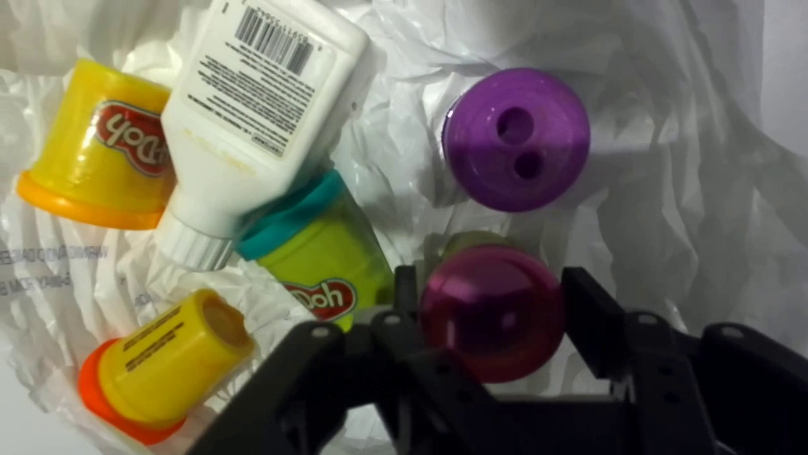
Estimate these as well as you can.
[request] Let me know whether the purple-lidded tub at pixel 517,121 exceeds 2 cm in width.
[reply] yes
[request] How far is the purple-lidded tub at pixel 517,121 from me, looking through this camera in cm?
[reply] 14.5
